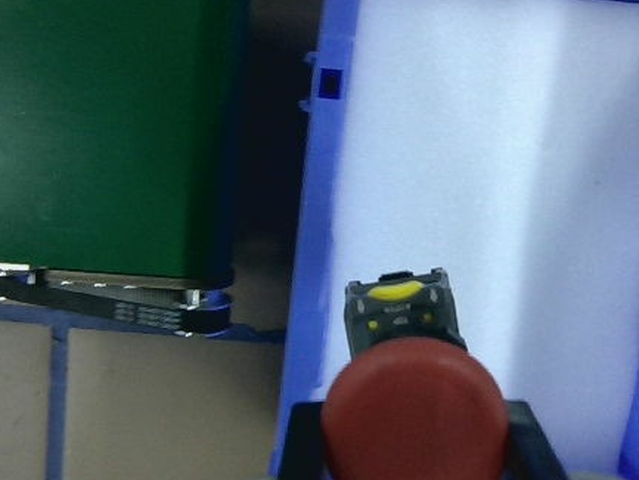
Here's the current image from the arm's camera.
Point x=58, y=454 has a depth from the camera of 41.4cm.
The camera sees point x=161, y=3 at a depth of 29.0cm.
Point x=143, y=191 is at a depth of 30.7cm.
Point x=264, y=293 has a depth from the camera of 38.9cm.
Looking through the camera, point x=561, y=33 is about 32.7cm away.
